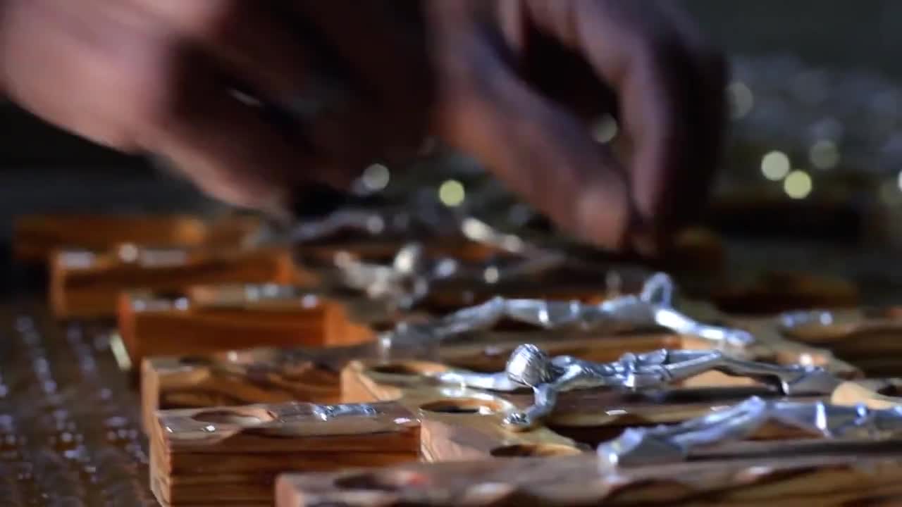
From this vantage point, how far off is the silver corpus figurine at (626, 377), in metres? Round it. 0.45 metres
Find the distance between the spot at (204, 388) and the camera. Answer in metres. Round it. 0.48 metres
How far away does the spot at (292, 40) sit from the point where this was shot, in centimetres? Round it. 51 centimetres
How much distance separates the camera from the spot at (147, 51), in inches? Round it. 19 inches
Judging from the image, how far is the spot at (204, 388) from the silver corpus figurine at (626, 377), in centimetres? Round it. 10 centimetres
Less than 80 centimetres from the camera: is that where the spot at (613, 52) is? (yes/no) yes
